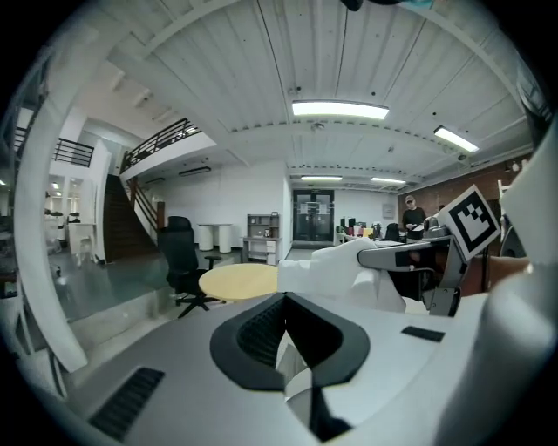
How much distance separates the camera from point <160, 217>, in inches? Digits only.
104.1
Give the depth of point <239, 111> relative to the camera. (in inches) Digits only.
67.7
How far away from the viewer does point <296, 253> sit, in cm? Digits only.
472.6
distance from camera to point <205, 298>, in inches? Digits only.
55.7
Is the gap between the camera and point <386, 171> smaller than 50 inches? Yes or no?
No.
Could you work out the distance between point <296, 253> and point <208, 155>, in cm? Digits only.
417.6
